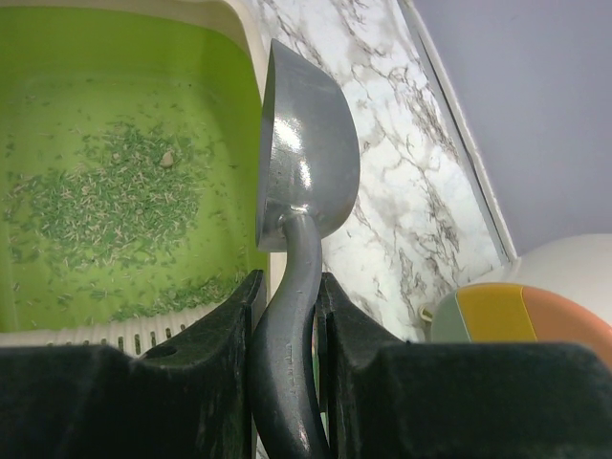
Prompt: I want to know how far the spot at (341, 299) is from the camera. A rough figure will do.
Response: about 11 cm

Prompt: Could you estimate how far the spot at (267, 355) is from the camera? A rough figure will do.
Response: about 10 cm

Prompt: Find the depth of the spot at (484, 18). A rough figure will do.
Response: about 52 cm

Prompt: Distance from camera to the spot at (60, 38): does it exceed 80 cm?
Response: no

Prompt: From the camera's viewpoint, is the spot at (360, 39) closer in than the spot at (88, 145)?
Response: no

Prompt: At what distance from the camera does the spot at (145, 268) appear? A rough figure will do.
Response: about 38 cm

